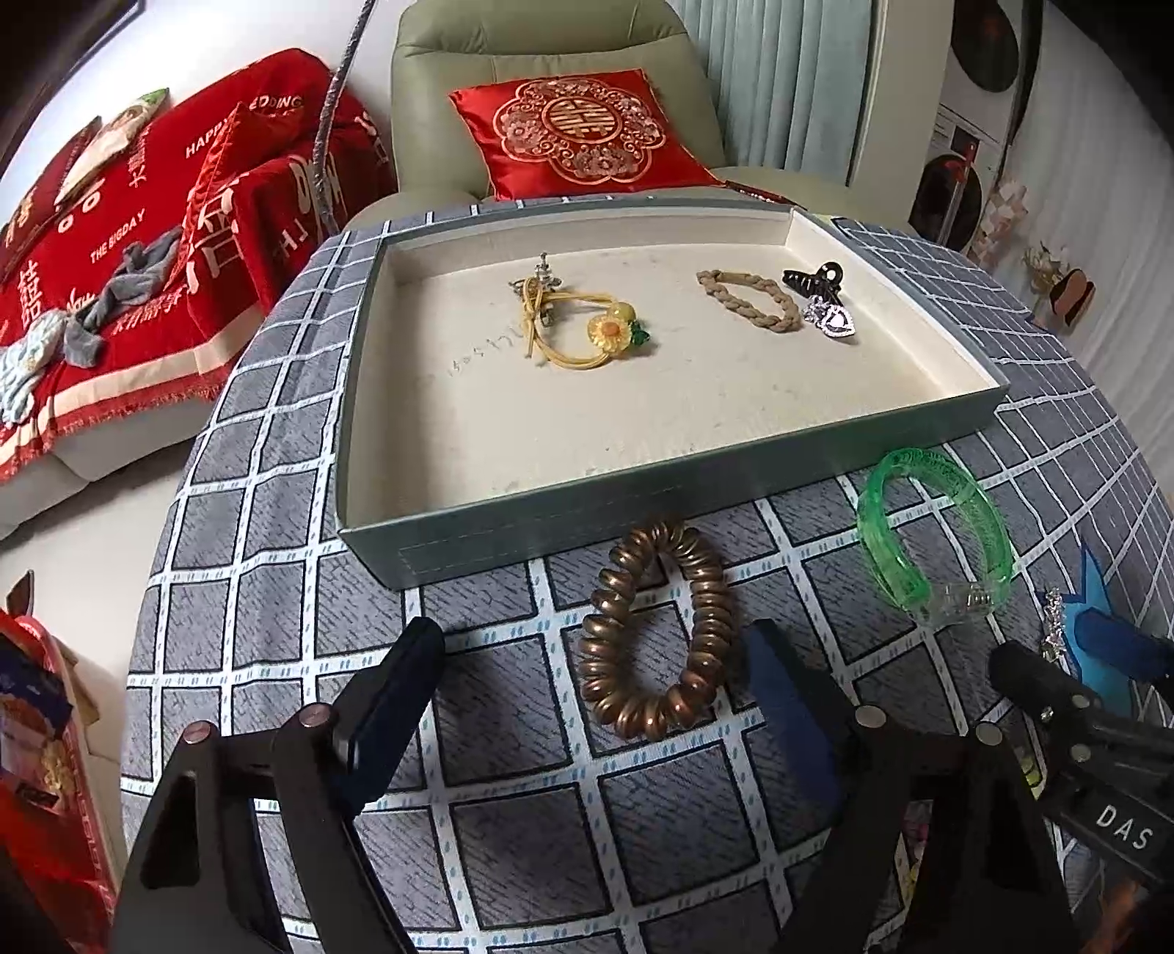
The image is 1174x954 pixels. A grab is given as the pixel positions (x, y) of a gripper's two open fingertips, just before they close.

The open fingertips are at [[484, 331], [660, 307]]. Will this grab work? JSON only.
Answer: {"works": true}

